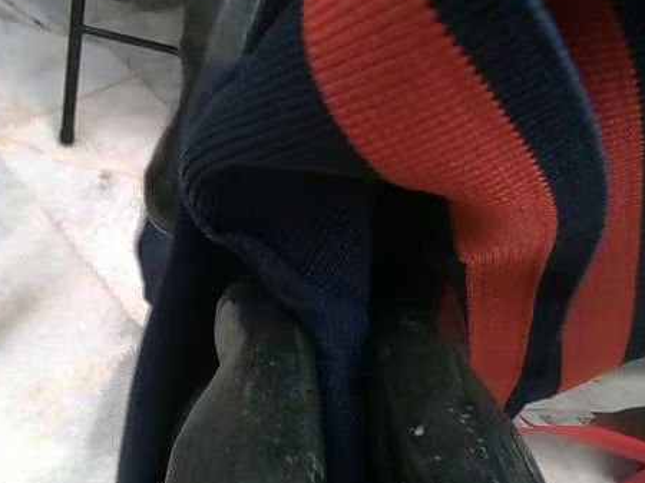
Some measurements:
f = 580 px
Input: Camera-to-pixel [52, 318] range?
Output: 77.0 centimetres
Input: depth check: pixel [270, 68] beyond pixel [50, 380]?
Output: No
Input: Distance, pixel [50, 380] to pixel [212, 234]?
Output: 75.5 centimetres
